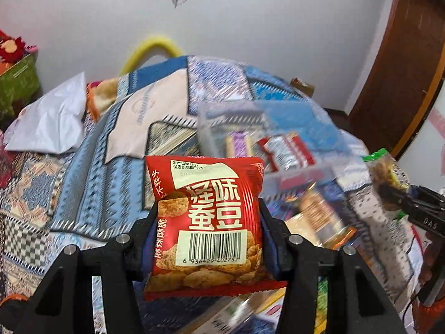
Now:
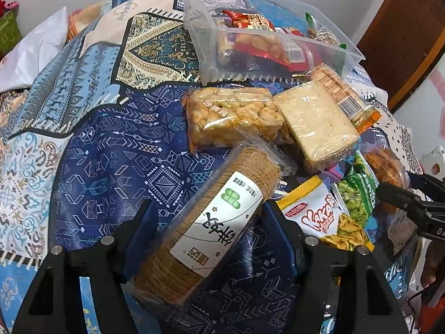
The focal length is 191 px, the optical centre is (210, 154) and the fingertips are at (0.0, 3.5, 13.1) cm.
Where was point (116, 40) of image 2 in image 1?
[139, 153]
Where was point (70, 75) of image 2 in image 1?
[100, 180]
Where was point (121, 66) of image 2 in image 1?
[148, 188]
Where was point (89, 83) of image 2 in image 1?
[121, 201]
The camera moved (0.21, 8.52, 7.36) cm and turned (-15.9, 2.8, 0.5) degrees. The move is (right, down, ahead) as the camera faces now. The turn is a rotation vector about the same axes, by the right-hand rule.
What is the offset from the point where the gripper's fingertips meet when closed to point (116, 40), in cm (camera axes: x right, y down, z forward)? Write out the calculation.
Same point in image 1: (139, 153)
Lens distortion: too large to triangulate
Depth by eye ≈ 22.3 cm
Right of the camera ≈ -14.3 cm
Down from the camera ≈ -17.2 cm
From the fingertips = (right, down, depth) − fingertips = (-14.3, -17.2, 22.3) − (0.0, 3.5, 13.1) = (-14.3, -20.7, 9.2) cm
Between the fingers? no
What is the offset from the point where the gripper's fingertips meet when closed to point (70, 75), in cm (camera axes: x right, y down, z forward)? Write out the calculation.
Same point in image 1: (100, 180)
Lens distortion: too large to triangulate
Depth by eye ≈ 20.8 cm
Right of the camera ≈ -20.8 cm
Down from the camera ≈ -11.7 cm
From the fingertips = (right, down, depth) − fingertips = (-20.8, -11.7, 20.8) − (0.0, 3.5, 13.1) = (-20.8, -15.2, 7.7) cm
Between the fingers? no
